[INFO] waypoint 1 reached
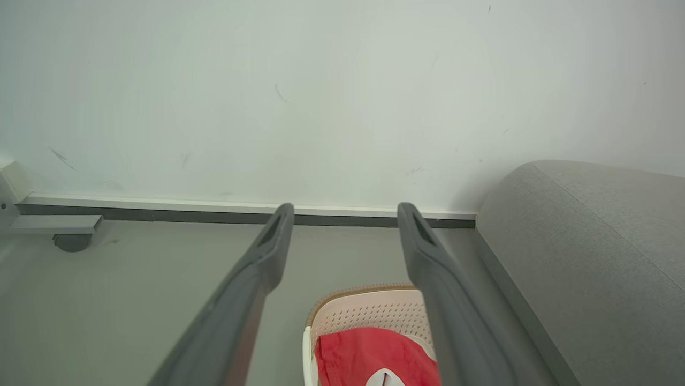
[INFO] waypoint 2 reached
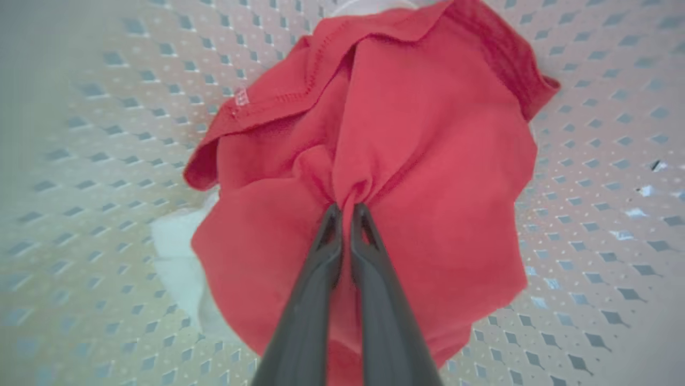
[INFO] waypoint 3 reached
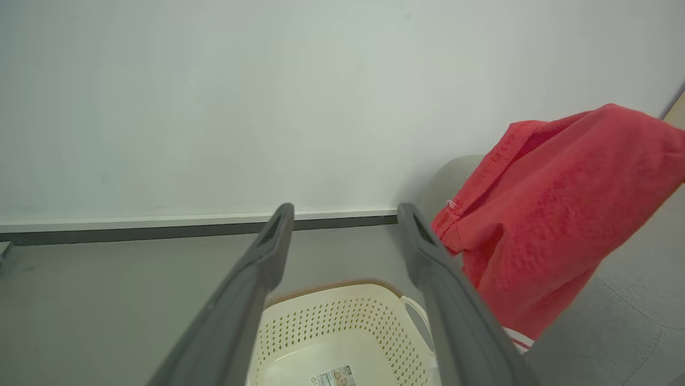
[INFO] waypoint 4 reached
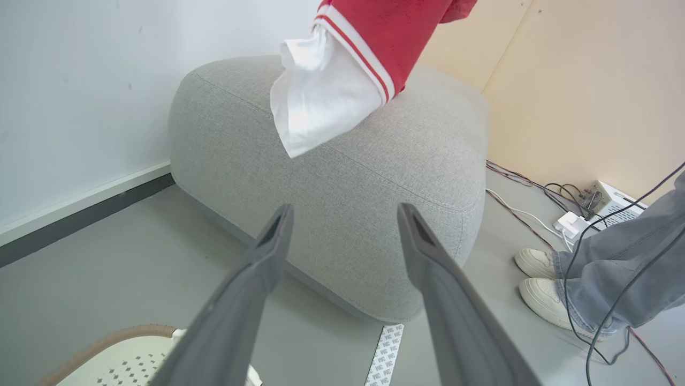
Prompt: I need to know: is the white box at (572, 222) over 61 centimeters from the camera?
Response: yes

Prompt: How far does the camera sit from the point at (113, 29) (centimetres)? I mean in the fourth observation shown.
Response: 40.5

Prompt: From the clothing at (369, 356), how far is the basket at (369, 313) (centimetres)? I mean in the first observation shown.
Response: 9.3

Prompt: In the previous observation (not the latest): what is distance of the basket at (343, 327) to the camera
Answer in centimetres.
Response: 56.9

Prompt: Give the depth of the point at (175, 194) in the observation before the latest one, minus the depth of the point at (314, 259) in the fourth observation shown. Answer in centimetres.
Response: 18.2

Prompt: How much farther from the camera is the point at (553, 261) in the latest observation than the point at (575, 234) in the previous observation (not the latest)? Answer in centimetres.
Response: 52.8

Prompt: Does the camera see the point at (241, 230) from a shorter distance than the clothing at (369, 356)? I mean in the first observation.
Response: no

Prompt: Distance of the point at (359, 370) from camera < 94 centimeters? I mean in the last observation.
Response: yes

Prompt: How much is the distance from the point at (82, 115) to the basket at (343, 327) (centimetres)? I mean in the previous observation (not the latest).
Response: 66.6

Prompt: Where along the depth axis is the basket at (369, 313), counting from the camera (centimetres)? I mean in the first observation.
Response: 51.4

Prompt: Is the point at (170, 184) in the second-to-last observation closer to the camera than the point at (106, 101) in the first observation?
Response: no

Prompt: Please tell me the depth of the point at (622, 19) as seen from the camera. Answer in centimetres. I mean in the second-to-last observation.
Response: 75.1

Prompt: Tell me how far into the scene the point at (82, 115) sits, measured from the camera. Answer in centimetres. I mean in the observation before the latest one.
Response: 47.1

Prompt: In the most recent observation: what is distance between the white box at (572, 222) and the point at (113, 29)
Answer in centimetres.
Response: 152.8

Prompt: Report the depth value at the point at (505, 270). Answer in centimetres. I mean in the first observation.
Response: 63.4

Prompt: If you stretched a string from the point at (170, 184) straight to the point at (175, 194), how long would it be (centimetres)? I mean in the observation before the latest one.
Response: 3.0

